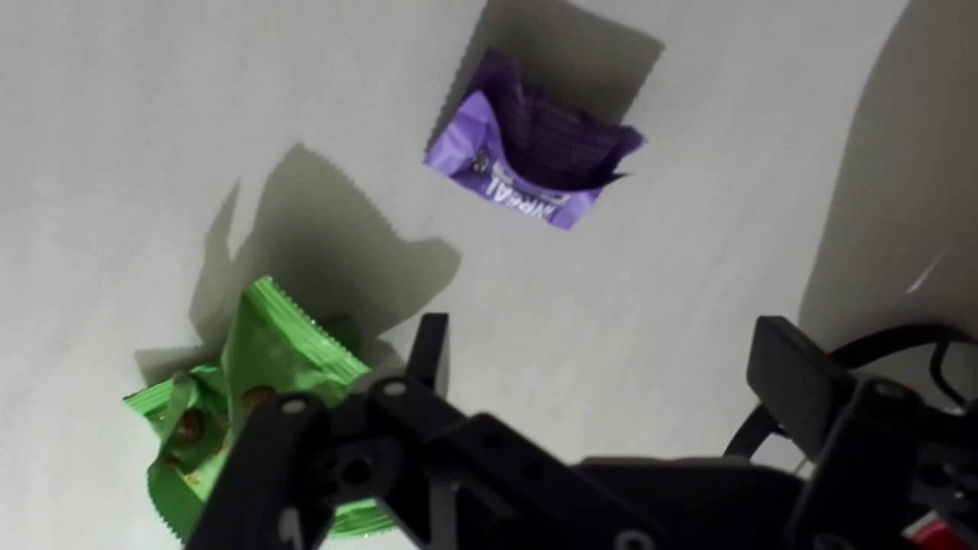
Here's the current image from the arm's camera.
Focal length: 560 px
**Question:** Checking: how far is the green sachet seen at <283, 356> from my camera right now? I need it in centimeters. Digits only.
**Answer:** 19.6

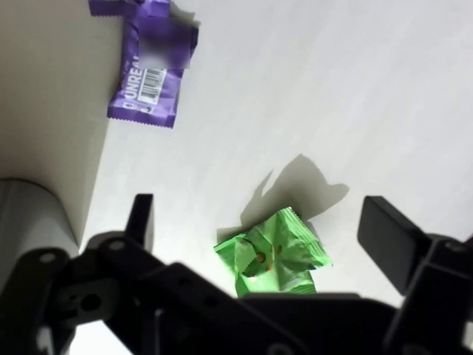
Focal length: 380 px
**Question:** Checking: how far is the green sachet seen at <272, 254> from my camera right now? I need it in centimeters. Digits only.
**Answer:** 33.5

